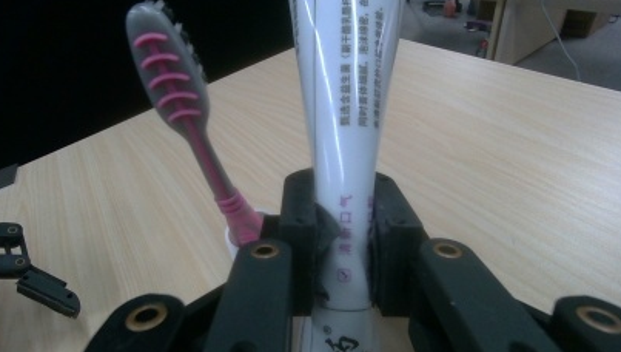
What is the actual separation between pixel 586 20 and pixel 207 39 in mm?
2213

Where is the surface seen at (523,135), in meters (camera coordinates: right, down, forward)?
(0.192, -0.037, 0.304)

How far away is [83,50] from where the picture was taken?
0.435 meters

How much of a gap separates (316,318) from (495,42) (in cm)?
189.7

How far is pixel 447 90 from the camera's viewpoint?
37.8 centimetres

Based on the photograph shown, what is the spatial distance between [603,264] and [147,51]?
0.266 m

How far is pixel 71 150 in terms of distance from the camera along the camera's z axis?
402mm

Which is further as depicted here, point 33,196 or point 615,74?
point 615,74

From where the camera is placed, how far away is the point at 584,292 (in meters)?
0.196

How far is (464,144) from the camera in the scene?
0.306 meters

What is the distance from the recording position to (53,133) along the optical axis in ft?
1.489

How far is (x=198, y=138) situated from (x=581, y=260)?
242mm

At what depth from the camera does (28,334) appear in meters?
0.226

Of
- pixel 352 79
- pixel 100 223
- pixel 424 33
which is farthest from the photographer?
pixel 424 33

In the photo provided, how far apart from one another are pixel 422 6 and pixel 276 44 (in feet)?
8.325

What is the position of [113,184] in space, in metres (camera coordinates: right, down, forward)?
(-0.202, 0.009, 0.337)

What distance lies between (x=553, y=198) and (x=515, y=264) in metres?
0.072

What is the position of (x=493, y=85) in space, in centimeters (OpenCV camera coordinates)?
(20.2, -10.0, 37.1)

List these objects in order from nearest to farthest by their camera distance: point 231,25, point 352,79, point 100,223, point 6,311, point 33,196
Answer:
1. point 352,79
2. point 6,311
3. point 100,223
4. point 33,196
5. point 231,25

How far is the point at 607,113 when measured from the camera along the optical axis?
31.0cm

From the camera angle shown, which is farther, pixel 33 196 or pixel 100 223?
pixel 33 196

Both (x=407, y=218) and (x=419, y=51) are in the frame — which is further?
(x=419, y=51)

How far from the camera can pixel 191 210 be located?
0.291 m
